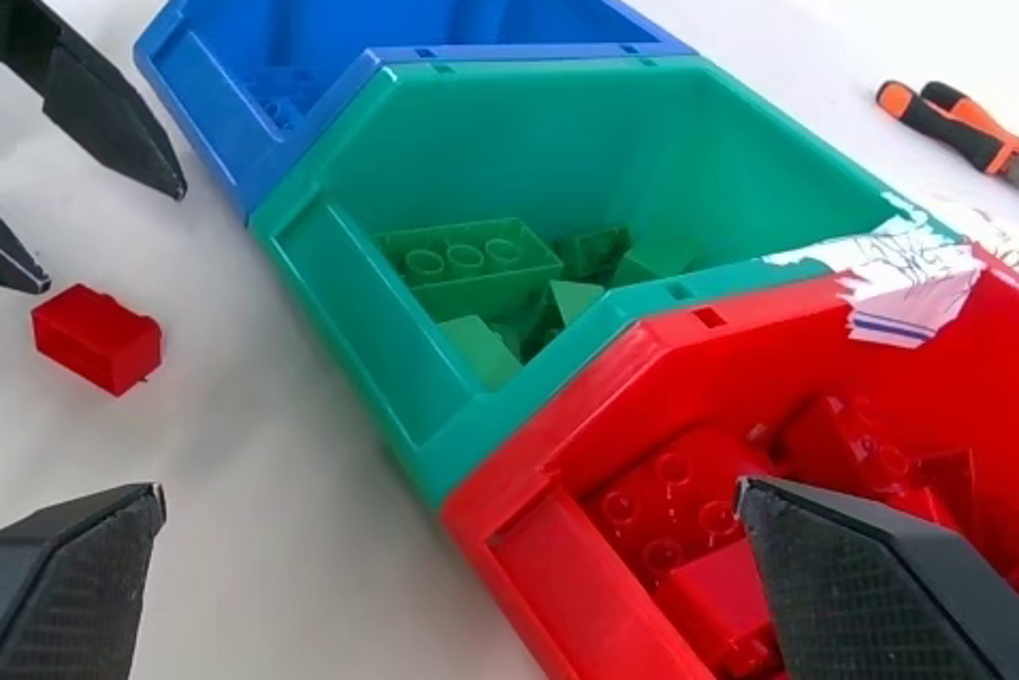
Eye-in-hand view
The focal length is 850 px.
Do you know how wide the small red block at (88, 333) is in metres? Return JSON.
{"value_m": 0.024}

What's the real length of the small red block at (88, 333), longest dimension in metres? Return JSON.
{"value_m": 0.036}

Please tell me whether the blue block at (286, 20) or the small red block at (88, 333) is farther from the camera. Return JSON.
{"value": "blue block"}

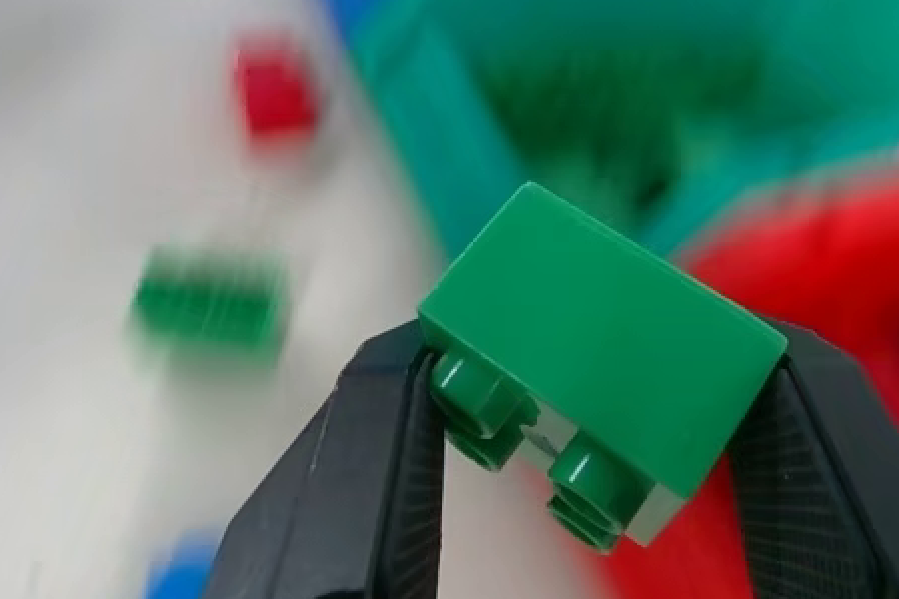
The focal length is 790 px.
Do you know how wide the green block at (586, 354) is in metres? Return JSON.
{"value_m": 0.034}

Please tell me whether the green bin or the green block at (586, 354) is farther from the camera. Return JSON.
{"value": "green bin"}

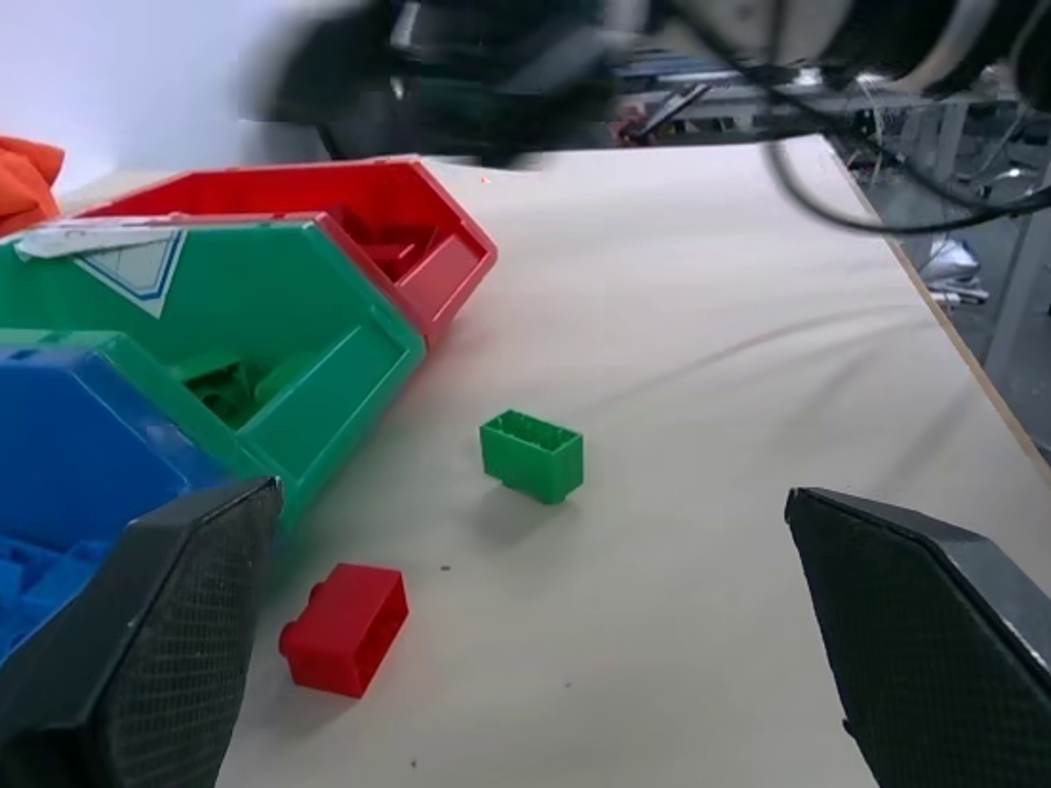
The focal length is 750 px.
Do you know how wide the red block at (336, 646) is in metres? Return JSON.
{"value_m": 0.024}

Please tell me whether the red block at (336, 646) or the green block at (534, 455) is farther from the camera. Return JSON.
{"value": "green block"}

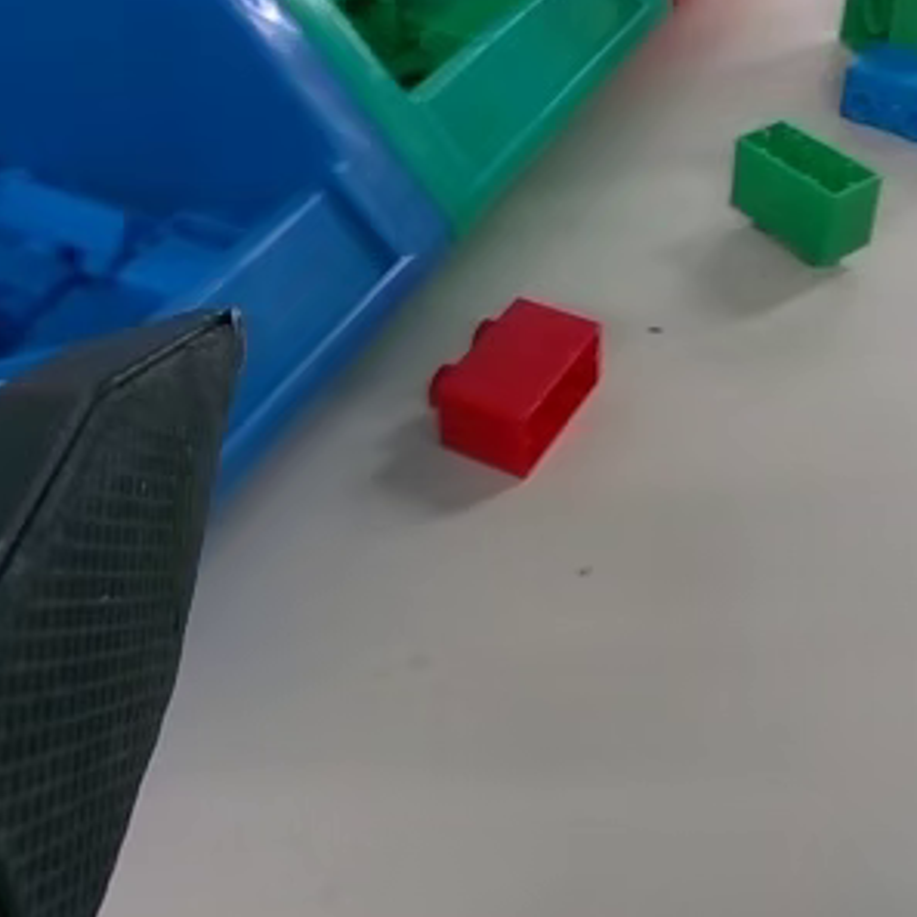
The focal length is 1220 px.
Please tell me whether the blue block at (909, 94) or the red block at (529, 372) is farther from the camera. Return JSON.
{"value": "blue block"}

